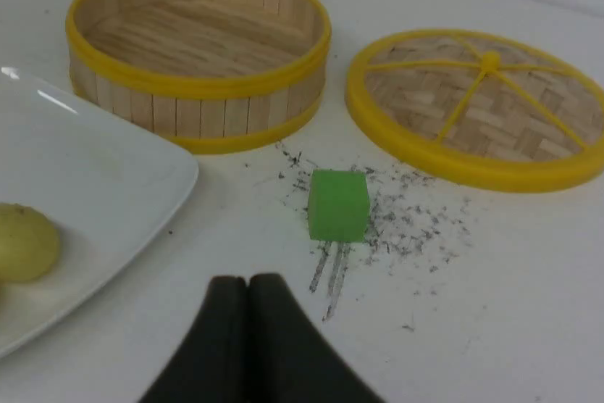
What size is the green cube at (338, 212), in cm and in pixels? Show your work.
Real span ≈ 4.6 cm
Edge pixels: (336, 241), (341, 171)
Span in pixels = √((341 − 336)² + (241 − 171)²) = 70 px
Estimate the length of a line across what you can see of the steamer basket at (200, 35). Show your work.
Real span ≈ 19.9 cm
Edge pixels: (70, 57), (325, 57)
Span in pixels = 325 − 70 = 255 px
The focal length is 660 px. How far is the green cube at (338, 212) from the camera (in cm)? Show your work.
Depth = focal length × real span / span in pixels = 660 × 4.6 / 70 = 43.4 cm
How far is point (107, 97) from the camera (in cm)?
50.1
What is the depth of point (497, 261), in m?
0.42
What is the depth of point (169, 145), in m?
0.47
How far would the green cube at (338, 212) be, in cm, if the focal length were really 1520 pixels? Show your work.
Depth = focal length × real span / span in pixels = 1520 × 4.6 / 70 = 99.9 cm
